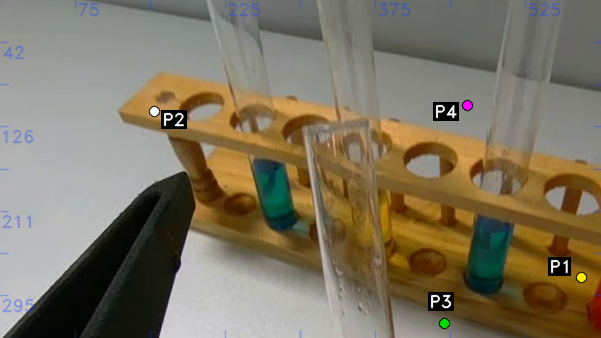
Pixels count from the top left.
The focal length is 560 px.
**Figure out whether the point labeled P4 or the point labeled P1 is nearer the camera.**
the point labeled P1

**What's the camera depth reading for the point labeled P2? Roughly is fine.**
29 centimetres

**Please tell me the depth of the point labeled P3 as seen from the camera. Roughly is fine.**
27 centimetres

